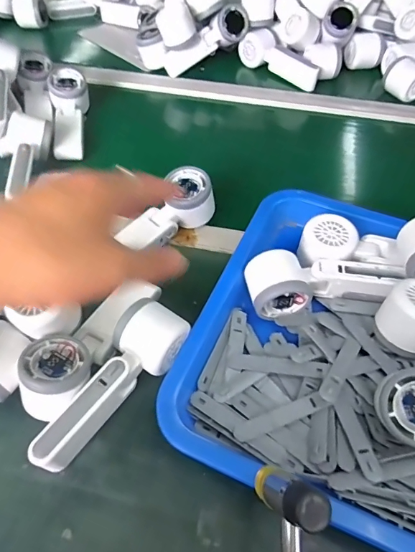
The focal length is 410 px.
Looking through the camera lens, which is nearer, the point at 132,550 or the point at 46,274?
the point at 46,274

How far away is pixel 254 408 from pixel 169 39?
659mm

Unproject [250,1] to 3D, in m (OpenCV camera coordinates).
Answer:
(0.080, -0.510, 0.751)

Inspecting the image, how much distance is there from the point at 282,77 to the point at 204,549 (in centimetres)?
74.7

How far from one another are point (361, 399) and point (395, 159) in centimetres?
167.6

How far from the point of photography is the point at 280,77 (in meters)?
0.762

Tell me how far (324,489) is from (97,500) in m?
0.181

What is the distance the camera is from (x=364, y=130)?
73.02 inches

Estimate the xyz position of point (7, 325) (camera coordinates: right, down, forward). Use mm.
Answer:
(-179, 45, 364)

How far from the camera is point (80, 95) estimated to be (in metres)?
0.651

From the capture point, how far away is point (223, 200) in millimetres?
1091

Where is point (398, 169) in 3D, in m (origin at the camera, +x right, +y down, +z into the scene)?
(0.831, -0.465, 1.766)

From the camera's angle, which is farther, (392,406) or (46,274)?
(392,406)

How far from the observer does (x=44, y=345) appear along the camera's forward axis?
1.172 ft

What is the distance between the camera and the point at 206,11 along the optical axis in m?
0.722

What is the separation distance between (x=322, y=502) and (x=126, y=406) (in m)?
0.201

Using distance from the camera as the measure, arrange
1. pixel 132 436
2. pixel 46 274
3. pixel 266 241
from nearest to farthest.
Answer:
pixel 46 274
pixel 132 436
pixel 266 241

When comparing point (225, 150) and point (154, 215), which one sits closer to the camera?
point (154, 215)

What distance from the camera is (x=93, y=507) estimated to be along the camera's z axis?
325 mm

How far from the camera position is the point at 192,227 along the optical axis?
0.497 metres

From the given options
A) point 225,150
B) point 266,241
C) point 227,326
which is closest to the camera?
point 227,326

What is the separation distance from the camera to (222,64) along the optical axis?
826 millimetres

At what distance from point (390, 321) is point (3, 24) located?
1.056 metres
